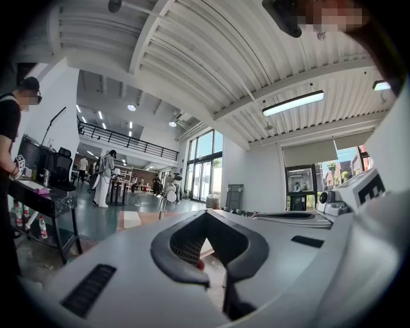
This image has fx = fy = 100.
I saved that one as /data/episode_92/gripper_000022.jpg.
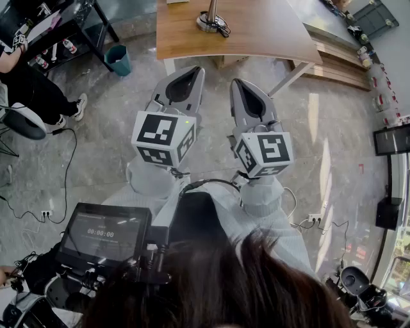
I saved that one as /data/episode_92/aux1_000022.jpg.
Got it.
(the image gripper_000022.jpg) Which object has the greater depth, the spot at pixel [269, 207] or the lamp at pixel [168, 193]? The spot at pixel [269, 207].
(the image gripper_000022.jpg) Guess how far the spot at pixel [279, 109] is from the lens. 1.39 meters.
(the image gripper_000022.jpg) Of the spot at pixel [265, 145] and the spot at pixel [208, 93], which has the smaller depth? The spot at pixel [208, 93].
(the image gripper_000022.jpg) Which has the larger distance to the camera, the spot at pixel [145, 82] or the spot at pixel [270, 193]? The spot at pixel [270, 193].
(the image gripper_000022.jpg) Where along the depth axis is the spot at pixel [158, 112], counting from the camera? 6.40 meters.
